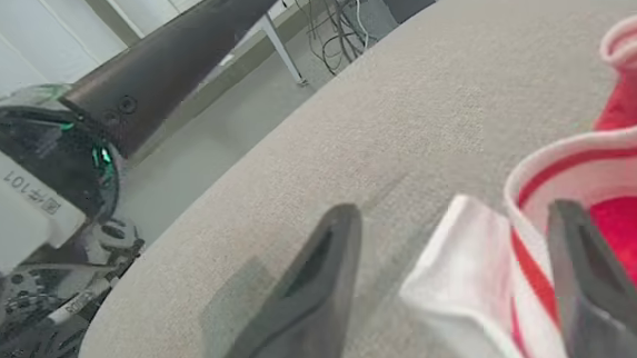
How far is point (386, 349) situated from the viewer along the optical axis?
0.219 m

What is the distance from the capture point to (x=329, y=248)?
0.099 meters

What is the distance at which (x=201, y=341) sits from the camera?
0.324 m

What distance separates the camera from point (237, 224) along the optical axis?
1.438 feet

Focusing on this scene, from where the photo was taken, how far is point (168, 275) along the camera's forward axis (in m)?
0.442

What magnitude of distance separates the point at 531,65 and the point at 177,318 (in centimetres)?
27.5

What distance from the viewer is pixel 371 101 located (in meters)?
0.473

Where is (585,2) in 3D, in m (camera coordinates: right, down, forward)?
(0.187, -0.127, 0.358)

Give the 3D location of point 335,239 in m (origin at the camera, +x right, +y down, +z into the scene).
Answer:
(0.003, 0.011, 0.100)

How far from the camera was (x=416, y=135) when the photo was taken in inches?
13.94

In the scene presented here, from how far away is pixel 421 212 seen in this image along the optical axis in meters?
0.276

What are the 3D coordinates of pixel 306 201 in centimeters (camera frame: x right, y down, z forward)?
(-0.7, 1.5, 38.4)

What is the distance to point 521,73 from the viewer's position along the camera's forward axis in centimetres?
33.0
